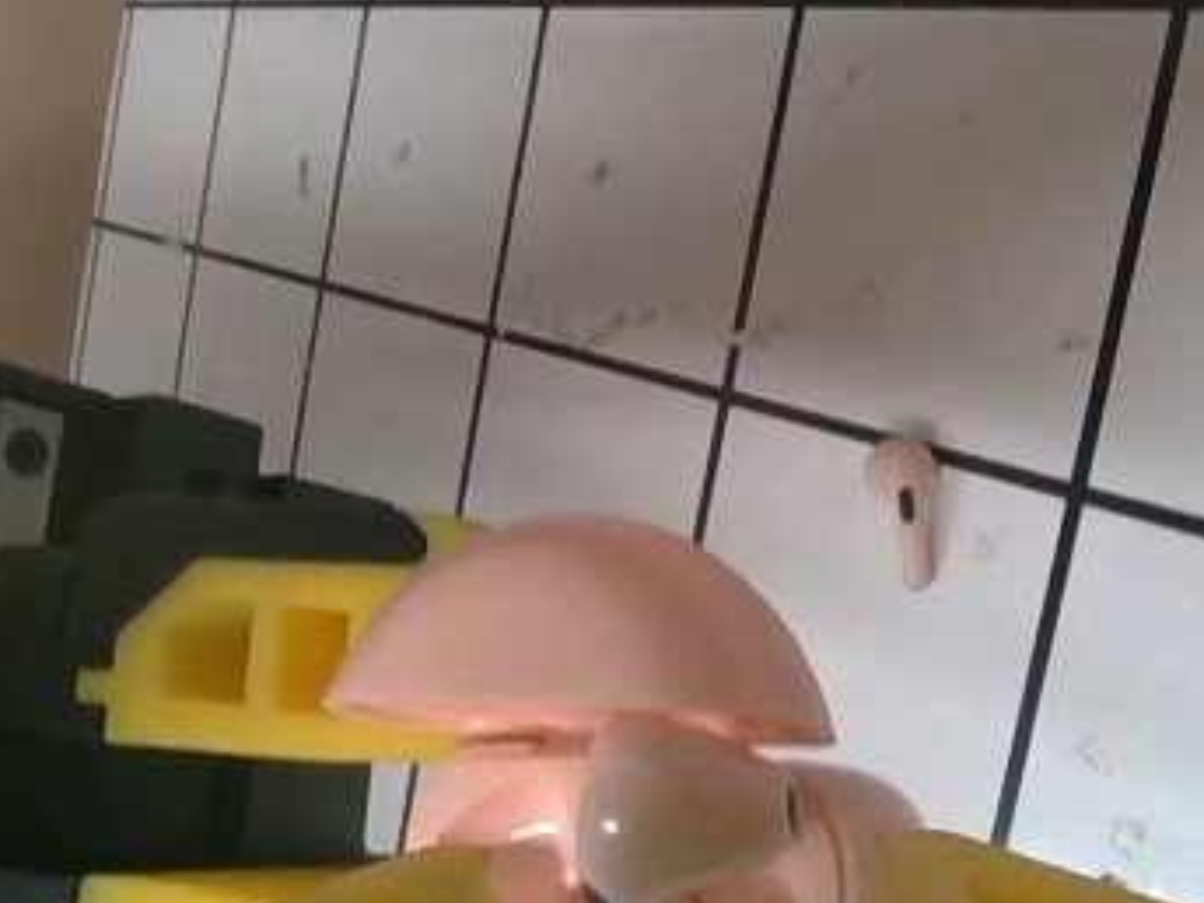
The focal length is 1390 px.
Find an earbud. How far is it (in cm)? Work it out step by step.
Pixel: (904, 470)
Edge pixels: (903, 439), (903, 582)
Size in pixels = 582 − 439 = 143 px
True size ≈ 3.2 cm
Distance from the camera = focal length × true size ÷ size in pixels = 1390 × 3.2 ÷ 143 = 31.1 cm
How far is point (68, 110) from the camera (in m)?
0.679
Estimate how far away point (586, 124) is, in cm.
39.6
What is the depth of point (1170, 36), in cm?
27.3
